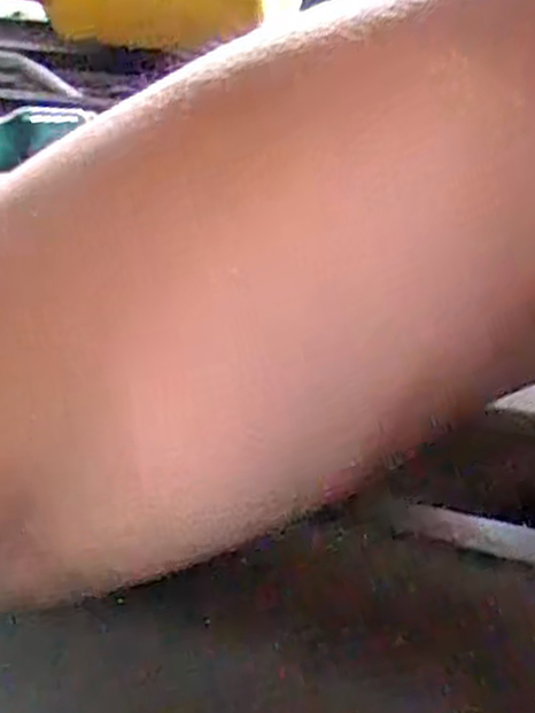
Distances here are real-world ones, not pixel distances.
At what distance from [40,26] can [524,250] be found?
0.81m

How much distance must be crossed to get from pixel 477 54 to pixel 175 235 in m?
0.07

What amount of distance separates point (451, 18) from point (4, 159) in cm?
28.1

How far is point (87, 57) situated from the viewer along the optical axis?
82.2 cm

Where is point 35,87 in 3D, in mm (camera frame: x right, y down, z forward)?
(-223, -254, 820)

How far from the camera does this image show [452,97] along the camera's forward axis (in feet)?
0.58

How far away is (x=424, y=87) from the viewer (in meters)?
0.18

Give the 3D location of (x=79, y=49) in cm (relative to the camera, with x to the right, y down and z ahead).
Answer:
(-17.9, -28.8, 82.3)

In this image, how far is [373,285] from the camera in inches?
6.79

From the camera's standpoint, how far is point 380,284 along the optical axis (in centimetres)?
17.3

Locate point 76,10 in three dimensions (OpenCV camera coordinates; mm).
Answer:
(-179, -318, 810)

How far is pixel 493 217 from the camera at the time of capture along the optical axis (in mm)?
177

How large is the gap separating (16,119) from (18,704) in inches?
11.38

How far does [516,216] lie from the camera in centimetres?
17.9

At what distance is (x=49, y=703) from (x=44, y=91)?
721mm

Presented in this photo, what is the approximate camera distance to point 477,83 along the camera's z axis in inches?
7.00

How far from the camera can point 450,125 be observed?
6.98 inches
